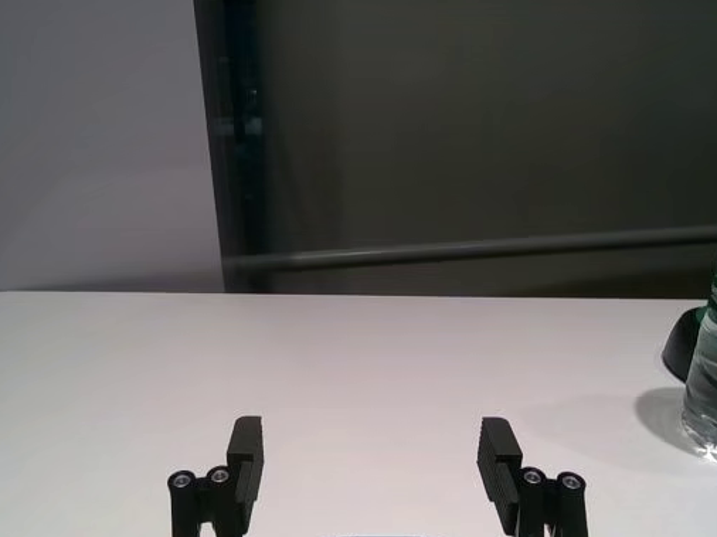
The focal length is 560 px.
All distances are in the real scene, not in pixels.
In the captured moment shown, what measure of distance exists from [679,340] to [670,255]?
746 mm

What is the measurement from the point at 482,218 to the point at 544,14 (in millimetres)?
316

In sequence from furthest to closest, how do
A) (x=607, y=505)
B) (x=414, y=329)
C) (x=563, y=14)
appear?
(x=563, y=14), (x=414, y=329), (x=607, y=505)

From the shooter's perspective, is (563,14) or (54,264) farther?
(563,14)

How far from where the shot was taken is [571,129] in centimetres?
89.0

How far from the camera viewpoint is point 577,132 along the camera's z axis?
892 mm

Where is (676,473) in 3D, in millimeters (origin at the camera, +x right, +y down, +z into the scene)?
(149, 96, 260)

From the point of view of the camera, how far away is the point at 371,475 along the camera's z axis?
0.855 feet

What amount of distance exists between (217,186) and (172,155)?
5.0cm

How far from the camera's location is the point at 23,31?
1.397 ft

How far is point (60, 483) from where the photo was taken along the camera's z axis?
0.256 m

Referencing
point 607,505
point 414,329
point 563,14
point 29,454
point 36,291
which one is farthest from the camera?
point 563,14

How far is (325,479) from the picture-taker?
0.259 m

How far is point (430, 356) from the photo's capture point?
0.371 m

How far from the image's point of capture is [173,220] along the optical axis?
494mm

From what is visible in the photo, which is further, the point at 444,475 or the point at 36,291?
the point at 36,291

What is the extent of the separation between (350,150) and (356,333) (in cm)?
52.7

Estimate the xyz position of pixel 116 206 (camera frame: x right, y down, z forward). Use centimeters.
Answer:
(-21.3, -5.5, 48.4)

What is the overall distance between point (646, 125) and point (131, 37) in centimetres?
78.8

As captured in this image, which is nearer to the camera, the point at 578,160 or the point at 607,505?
the point at 607,505

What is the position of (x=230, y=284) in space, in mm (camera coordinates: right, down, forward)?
(-126, 16, 543)

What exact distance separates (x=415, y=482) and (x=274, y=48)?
28.40 inches

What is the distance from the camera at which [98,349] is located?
38.4 cm
